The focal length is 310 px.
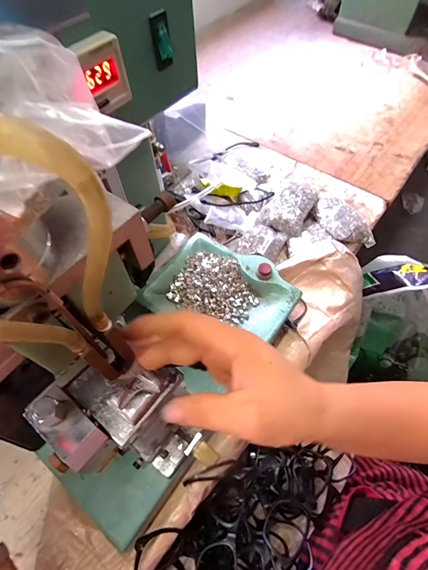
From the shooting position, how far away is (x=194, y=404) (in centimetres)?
19.5

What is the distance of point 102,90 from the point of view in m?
0.182

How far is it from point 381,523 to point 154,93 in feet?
1.359

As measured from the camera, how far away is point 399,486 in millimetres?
436

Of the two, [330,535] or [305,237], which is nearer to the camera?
[330,535]

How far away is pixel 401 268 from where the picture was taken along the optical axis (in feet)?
1.714

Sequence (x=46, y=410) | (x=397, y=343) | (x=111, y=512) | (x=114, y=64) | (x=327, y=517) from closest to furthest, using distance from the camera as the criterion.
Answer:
(x=114, y=64) < (x=46, y=410) < (x=111, y=512) < (x=327, y=517) < (x=397, y=343)

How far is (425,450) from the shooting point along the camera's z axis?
0.880 ft

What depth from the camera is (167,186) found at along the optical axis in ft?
2.114

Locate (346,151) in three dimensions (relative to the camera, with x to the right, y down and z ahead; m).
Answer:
(0.337, -0.338, 0.787)

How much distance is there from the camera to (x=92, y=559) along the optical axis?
325mm

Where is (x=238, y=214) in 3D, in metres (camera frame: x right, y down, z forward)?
(0.042, -0.121, 0.536)

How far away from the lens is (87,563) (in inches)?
12.70

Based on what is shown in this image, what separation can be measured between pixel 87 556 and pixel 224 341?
0.312m

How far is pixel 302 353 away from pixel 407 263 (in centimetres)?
25.2

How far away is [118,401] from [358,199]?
62.2 cm

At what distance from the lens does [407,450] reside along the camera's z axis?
0.882 ft

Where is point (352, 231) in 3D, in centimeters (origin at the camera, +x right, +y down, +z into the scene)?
(24.7, -9.6, 55.3)

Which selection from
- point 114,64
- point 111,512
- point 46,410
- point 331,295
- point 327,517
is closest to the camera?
point 114,64

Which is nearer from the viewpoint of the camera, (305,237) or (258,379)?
(258,379)

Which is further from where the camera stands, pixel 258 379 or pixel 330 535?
pixel 330 535

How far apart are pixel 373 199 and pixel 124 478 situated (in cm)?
67.1

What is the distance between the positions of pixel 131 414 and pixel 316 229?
0.452m
